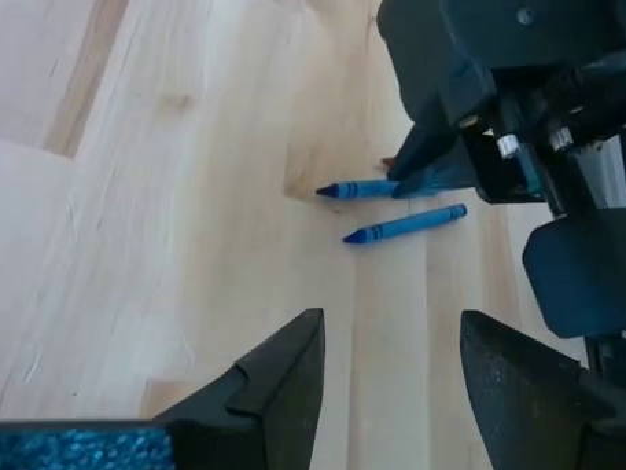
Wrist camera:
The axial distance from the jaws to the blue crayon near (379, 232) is 0.132 m.
